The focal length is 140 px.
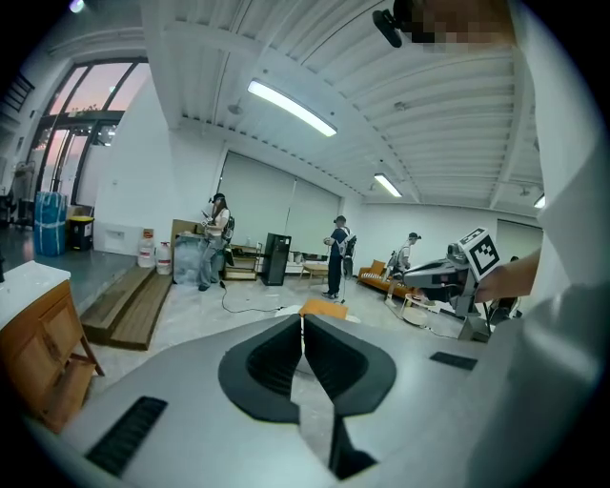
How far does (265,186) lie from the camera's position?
3.09 metres

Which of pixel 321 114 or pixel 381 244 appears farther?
pixel 381 244

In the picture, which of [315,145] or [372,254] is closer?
[315,145]

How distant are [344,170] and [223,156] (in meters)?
2.74

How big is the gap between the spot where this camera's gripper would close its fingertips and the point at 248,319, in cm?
185.5

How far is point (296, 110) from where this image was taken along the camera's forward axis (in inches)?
50.42

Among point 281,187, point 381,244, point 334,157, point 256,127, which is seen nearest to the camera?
point 256,127

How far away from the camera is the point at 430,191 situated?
2740 mm

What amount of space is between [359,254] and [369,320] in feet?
9.78

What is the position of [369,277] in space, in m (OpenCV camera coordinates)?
(1.916, 0.942, 3.772)

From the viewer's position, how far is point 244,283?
263.8 cm

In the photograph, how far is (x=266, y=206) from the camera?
317.9 cm

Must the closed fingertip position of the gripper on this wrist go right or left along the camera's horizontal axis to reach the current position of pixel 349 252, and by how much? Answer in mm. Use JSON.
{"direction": "right", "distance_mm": 939}

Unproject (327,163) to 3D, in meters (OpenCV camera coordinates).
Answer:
(0.623, -1.922, 3.124)

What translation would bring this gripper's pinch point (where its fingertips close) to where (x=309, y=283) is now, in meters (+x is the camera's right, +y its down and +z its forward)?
(0.183, 0.862, 3.175)

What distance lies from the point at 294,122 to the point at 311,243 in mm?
2918

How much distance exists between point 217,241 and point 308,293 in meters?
1.94

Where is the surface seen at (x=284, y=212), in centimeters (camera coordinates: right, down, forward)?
(-40.6, -79.2, 345.8)

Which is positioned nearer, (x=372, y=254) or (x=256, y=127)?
(x=256, y=127)

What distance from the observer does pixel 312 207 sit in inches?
153.48

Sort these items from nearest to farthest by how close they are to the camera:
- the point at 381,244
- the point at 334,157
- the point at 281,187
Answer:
the point at 334,157 → the point at 281,187 → the point at 381,244

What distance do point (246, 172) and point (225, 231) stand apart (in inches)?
57.25

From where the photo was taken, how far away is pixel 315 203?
3945 millimetres

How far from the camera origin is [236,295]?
2.10 meters

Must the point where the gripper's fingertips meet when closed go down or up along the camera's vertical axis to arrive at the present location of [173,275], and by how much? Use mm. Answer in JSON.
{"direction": "down", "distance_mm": 444}

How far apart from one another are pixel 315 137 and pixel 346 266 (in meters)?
2.48

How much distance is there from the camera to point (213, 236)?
2105mm
